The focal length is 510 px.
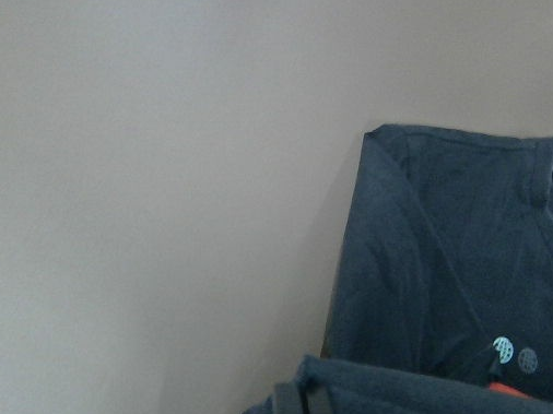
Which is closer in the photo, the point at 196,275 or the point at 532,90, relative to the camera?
the point at 196,275

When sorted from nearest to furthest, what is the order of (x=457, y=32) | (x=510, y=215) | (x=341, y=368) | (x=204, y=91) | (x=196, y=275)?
(x=341, y=368) → (x=196, y=275) → (x=204, y=91) → (x=510, y=215) → (x=457, y=32)

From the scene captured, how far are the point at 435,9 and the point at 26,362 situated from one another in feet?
1.449

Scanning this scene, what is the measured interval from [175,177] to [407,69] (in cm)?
23.1

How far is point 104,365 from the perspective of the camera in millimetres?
291

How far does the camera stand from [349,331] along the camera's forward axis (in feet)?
1.091

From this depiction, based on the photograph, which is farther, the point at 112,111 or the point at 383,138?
the point at 383,138

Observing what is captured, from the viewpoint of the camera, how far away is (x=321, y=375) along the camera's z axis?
6.65 inches

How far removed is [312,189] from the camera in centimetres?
38.3

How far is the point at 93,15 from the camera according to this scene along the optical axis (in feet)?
1.226

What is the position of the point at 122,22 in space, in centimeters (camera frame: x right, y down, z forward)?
(-11.4, -13.7, 38.0)

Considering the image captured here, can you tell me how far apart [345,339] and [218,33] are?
0.824 ft

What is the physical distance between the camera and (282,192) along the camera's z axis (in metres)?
0.374

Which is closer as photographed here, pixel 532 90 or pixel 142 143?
pixel 142 143

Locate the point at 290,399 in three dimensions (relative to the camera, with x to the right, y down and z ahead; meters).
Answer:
(0.004, 0.054, 0.140)

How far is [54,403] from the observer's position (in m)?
0.276

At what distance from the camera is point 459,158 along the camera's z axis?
1.423 feet

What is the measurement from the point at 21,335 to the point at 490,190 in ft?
1.205

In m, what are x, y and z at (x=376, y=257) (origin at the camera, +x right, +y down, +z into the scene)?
(0.070, 0.036, 0.359)

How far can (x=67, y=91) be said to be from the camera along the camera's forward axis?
1.141ft

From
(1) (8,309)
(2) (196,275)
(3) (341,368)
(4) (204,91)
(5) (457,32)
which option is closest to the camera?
(3) (341,368)

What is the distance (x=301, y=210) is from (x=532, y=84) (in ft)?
0.922

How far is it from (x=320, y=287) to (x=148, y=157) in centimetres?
15.0
